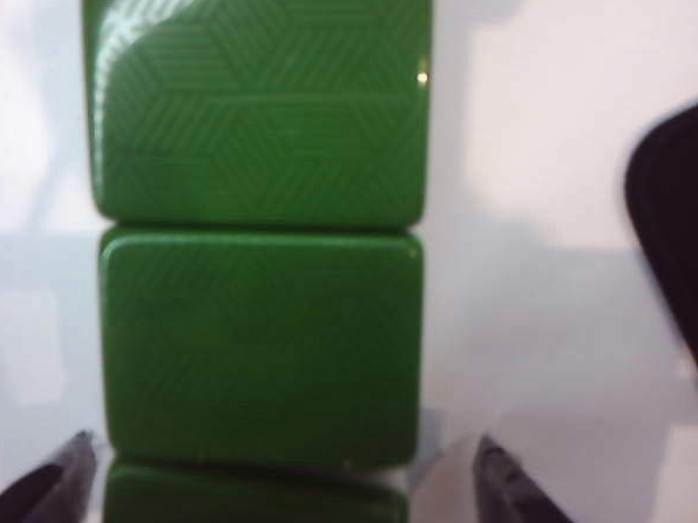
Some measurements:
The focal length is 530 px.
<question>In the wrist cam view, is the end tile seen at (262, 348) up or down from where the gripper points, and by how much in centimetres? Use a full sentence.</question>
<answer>In tool coordinates, the vertical delta from the gripper's pointing axis to the end tile seen at (262, 348) is 3.2 cm up.</answer>
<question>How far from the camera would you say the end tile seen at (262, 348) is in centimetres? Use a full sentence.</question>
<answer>As far as I can tell, the end tile seen at (262, 348) is 7.2 cm from the camera.</answer>
